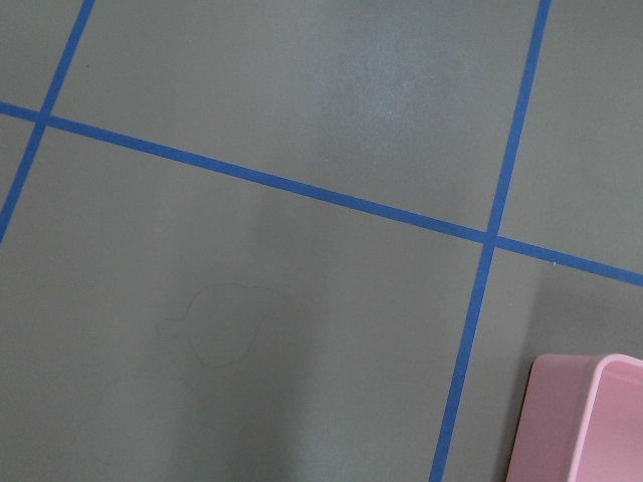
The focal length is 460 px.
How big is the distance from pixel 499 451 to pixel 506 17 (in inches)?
14.74

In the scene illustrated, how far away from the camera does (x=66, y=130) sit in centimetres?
40.2

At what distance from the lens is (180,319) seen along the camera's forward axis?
0.38 meters

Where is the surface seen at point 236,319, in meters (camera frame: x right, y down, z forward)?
(-0.071, 0.066, 0.383)

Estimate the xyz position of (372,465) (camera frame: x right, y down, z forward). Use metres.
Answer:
(0.039, 0.180, 0.369)

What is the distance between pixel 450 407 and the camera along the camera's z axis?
37.5 cm

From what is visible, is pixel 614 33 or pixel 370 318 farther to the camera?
pixel 614 33

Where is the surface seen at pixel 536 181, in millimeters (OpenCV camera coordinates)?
(183, -50, 400)

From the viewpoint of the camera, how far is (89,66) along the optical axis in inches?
16.14

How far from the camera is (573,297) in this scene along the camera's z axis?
0.39 m

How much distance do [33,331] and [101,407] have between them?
0.08 meters

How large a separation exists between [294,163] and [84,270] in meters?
0.20

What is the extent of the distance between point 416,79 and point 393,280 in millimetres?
179

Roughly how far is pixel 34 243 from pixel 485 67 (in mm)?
418

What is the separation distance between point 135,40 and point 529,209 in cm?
37.6

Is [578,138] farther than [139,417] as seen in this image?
Yes

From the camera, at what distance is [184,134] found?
0.40 m

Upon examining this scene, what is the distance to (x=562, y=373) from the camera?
0.32m

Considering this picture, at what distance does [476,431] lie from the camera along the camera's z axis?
1.223 feet

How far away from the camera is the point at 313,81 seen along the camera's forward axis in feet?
1.34

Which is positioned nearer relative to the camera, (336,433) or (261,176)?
(336,433)
